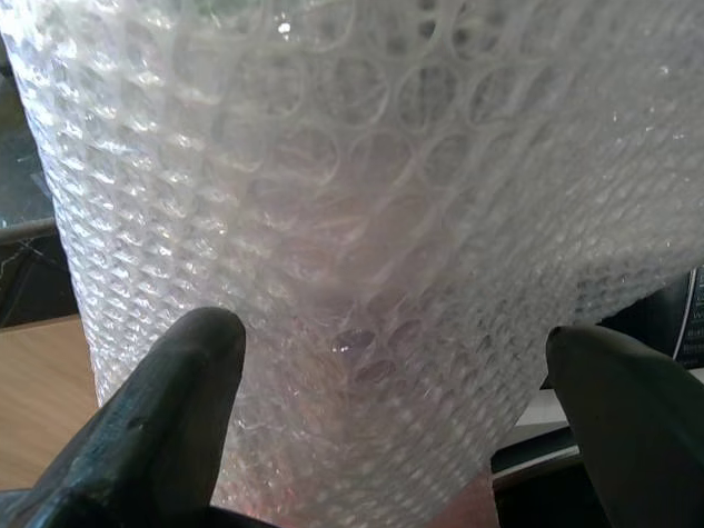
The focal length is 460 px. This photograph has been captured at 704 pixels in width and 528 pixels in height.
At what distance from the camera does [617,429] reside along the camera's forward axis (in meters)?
0.076

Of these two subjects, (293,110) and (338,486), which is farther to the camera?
(338,486)

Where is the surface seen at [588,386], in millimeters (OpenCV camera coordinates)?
(45, 23, 86)

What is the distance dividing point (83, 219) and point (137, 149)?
1.16 inches

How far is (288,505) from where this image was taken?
139 mm

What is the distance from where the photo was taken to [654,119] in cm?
12.2

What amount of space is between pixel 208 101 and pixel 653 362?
0.087m

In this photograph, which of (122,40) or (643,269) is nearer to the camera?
(122,40)

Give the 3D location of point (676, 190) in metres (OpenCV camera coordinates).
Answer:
(0.111, -0.025, 0.153)

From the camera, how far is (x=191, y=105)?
0.266 ft

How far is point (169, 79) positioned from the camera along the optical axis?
0.079 metres

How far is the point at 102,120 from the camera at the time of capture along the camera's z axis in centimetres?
8.8

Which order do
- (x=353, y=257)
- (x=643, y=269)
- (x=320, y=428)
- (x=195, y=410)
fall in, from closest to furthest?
(x=195, y=410) < (x=353, y=257) < (x=320, y=428) < (x=643, y=269)

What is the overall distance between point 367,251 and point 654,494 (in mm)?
61

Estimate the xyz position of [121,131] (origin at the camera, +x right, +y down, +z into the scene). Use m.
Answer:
(-0.045, -0.026, 0.089)

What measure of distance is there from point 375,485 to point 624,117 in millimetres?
128

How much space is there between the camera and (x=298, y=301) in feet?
0.335

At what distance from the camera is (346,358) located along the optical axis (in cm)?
11.2

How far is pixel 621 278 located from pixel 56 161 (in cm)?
18.9

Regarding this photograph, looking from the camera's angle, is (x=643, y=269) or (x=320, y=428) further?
(x=643, y=269)

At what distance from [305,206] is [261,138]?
0.049 feet

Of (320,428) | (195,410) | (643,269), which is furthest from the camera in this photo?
(643,269)

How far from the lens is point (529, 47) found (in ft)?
0.251
